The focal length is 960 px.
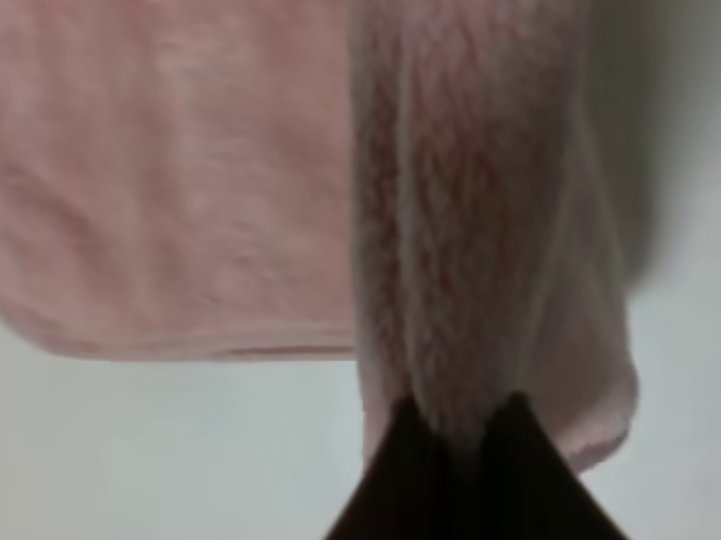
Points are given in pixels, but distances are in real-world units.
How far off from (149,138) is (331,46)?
5.5cm

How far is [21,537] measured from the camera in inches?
12.76

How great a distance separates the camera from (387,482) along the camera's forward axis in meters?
0.100

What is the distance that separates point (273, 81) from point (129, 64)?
0.127ft

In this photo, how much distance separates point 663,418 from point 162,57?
0.164 m

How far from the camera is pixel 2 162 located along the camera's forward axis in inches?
10.51

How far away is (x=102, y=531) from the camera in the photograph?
316mm

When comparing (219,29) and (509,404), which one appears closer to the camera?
(509,404)

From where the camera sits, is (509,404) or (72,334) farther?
(72,334)

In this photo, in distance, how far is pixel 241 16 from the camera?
24.0cm

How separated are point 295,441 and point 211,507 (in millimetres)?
37

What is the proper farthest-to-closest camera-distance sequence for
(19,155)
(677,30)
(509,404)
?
1. (19,155)
2. (677,30)
3. (509,404)

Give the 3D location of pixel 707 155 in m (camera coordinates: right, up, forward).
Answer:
(0.087, 0.029, 0.237)

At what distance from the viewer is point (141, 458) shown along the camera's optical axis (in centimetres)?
30.3

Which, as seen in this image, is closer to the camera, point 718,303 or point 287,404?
point 718,303

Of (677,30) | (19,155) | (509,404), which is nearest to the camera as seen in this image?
(509,404)

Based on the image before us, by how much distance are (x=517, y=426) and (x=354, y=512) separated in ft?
0.082

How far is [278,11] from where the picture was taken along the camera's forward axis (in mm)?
238

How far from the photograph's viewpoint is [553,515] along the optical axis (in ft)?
0.303

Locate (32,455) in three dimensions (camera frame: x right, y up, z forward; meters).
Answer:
(-0.102, -0.058, 0.312)

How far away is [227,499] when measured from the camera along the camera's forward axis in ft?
0.988

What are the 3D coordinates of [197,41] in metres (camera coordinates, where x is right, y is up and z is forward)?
(-0.041, 0.057, 0.244)

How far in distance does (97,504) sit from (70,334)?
0.063 meters
